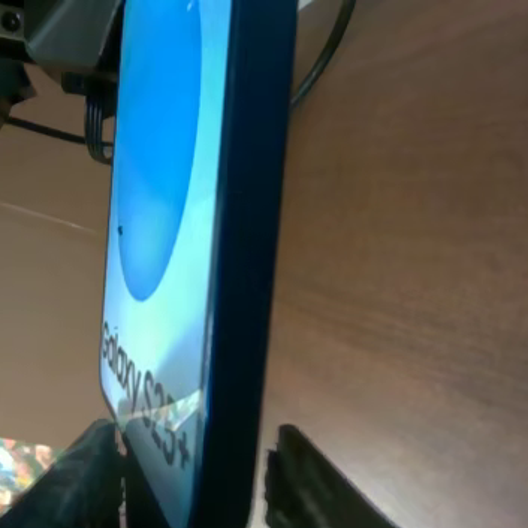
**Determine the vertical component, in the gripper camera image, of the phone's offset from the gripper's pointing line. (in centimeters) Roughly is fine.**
Just 5cm up.

